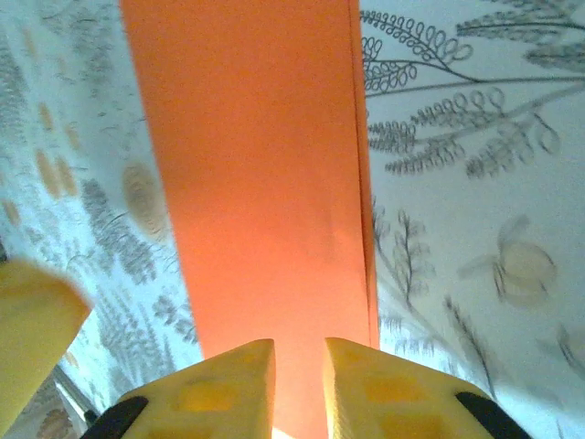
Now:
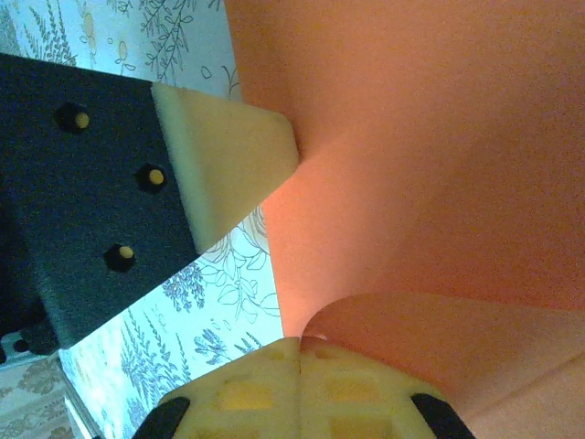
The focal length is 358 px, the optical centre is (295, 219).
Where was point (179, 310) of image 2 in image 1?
[138, 283]
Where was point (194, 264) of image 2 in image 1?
[143, 243]
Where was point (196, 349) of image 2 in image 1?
[155, 314]
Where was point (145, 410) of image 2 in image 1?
[125, 376]
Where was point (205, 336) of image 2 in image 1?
[160, 301]
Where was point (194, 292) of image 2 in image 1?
[147, 266]
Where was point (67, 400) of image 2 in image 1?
[57, 383]
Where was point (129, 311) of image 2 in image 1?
[100, 290]
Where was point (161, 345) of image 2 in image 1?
[129, 315]
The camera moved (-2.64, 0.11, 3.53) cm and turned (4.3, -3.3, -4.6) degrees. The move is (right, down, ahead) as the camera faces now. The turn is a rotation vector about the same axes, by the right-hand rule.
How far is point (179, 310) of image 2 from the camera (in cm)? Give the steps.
Match in image 1: (138, 283)
Lens distortion: small
With the camera's turn undone = (138, 283) rotated by (-4.3, 3.3, 4.6) degrees = (154, 297)
Shift in x = 154 - 179 = -25 px
Pixels from centre = 154 - 295 = -141 px
Depth = (focal length × move right - pixels from centre × move ahead) / shift = (358 × (-2.64) - (-141) × 3.53) / (-25) = (-945.12 - (-497.73)) / (-25) = -447.39 / (-25) = 17.9 cm
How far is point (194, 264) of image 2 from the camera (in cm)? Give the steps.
Match in image 1: (143, 243)
Lens distortion: small
With the camera's turn undone = (143, 243) rotated by (-4.3, 3.3, 4.6) degrees = (163, 258)
Shift in x = 163 - 194 = -31 px
Pixels from centre = 163 - 295 = -132 px
Depth = (focal length × move right - pixels from centre × move ahead) / shift = (358 × (-2.64) - (-132) × 3.53) / (-31) = (-945.12 - (-465.96)) / (-31) = -479.16 / (-31) = 15.5 cm
